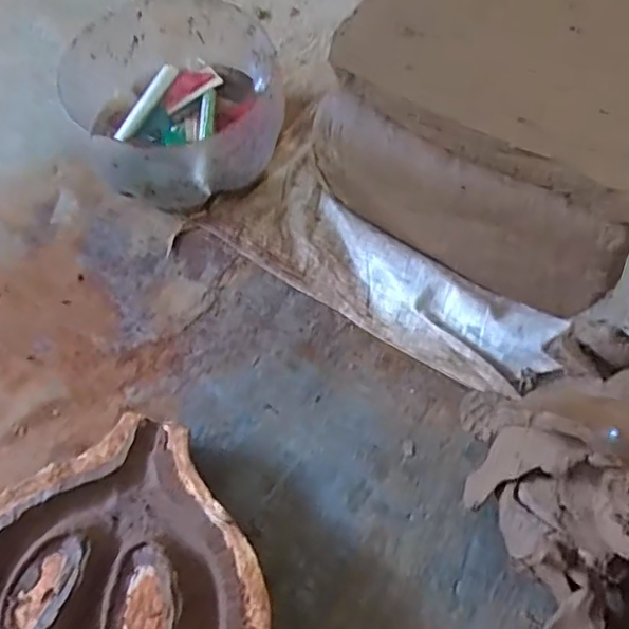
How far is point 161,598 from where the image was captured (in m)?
0.471

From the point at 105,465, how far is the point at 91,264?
0.251 meters

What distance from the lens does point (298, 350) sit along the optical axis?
2.061 ft

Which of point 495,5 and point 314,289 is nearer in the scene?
point 495,5

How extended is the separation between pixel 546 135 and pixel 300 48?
48.9 centimetres

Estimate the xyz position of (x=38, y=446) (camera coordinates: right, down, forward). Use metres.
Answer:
(-0.280, 0.134, 0.592)

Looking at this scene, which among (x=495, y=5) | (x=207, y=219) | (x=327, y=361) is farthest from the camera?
(x=207, y=219)

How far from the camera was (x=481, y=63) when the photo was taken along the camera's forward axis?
503 millimetres

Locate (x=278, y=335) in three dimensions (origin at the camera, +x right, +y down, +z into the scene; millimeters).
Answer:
(-39, 23, 636)

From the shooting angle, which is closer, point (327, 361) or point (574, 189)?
point (574, 189)

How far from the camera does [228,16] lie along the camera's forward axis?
69.7 cm

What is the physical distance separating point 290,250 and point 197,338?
0.146 m

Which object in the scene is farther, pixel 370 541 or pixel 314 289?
pixel 314 289

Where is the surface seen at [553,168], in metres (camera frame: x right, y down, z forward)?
(0.185, -0.113, 0.462)

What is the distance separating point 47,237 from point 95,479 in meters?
0.321

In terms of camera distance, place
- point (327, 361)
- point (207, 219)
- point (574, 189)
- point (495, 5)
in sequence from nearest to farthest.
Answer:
point (574, 189), point (495, 5), point (327, 361), point (207, 219)

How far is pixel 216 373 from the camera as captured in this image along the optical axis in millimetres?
618

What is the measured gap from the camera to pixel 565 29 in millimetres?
513

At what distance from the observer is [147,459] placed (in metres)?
0.537

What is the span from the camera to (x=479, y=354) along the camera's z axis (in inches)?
23.75

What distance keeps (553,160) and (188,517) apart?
1.358 feet

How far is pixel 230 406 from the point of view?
0.601 m

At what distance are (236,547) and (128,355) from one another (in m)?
0.247
